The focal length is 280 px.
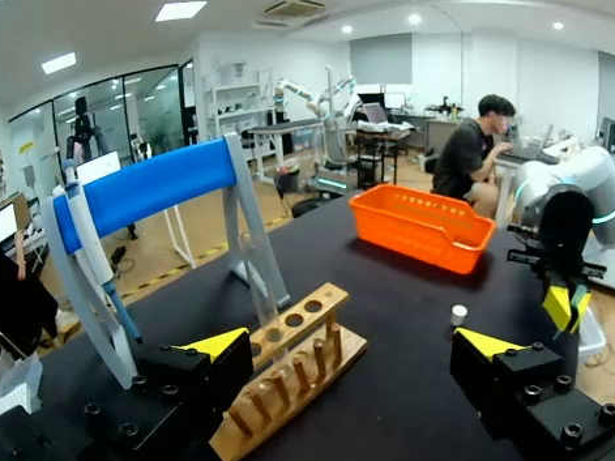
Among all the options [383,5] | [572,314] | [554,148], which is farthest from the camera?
[383,5]

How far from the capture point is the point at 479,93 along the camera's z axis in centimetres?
380.4

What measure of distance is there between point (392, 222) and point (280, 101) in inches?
109.67

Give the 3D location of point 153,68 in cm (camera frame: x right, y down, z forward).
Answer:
(-328.5, -322.8, 431.2)

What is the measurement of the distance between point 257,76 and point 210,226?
335.7 centimetres

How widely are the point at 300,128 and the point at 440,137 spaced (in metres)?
1.966

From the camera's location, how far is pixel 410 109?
5095 mm

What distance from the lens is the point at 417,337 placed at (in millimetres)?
351

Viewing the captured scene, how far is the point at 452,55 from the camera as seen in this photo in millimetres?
3951

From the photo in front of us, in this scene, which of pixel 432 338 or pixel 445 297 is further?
pixel 445 297

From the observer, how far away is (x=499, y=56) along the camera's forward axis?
3.206m

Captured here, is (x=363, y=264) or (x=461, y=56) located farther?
(x=461, y=56)

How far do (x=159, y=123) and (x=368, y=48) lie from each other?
478.8cm

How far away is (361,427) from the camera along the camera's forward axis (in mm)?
246

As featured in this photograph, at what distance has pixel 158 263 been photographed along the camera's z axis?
2.122 m

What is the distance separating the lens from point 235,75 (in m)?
4.189

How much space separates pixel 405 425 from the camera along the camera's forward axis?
23.8 centimetres

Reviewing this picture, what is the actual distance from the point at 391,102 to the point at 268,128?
324.9cm

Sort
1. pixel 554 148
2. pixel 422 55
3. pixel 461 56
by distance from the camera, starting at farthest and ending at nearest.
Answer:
pixel 422 55
pixel 461 56
pixel 554 148

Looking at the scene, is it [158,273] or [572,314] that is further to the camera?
[158,273]

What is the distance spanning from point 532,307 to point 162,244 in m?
2.726

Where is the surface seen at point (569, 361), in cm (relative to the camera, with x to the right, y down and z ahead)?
(36.5, 19.3, 22.7)

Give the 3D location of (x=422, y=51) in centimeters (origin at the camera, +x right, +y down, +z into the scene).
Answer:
(214.4, -361.1, 434.6)
